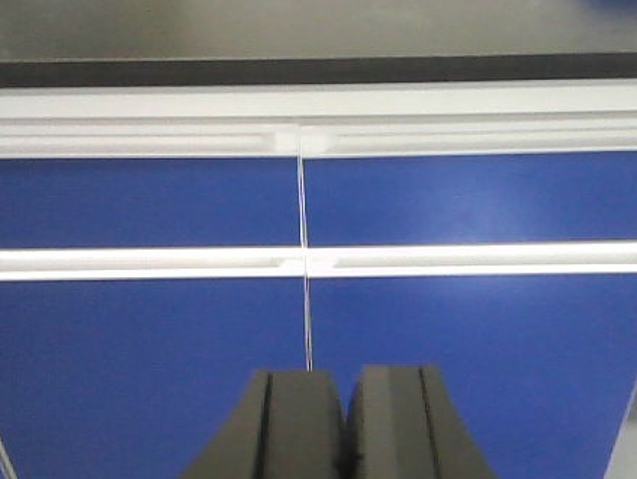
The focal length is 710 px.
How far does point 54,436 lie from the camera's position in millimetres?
881

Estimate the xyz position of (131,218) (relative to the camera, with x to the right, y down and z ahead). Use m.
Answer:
(-0.180, -0.020, 0.697)

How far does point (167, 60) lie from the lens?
57.3cm

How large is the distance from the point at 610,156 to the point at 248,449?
2.077 feet

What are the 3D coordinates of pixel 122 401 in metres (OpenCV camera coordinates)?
(-0.226, 0.188, 0.843)

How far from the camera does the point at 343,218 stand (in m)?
0.695

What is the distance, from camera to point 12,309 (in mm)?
763

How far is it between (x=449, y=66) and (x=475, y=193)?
0.487 ft

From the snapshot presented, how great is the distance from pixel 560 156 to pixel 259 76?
0.938 feet

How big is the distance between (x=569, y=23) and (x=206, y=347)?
49.1cm

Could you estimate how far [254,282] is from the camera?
0.741 metres

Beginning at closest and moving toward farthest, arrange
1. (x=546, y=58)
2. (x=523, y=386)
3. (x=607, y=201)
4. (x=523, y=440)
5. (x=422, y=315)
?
1. (x=546, y=58)
2. (x=607, y=201)
3. (x=422, y=315)
4. (x=523, y=386)
5. (x=523, y=440)

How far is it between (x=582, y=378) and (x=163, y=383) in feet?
1.581

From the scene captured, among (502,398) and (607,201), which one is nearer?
(607,201)

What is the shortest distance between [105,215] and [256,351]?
225 millimetres

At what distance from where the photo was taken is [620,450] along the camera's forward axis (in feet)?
3.787

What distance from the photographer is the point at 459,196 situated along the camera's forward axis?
0.680 meters

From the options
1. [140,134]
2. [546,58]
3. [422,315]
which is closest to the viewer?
[546,58]

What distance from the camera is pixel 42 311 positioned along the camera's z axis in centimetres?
76.4

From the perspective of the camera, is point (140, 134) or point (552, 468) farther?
point (552, 468)

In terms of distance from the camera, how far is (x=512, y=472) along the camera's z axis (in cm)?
92.7

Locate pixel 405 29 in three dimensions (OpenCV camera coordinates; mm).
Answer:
(75, -181, 615)

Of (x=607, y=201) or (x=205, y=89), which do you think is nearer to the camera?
(x=205, y=89)
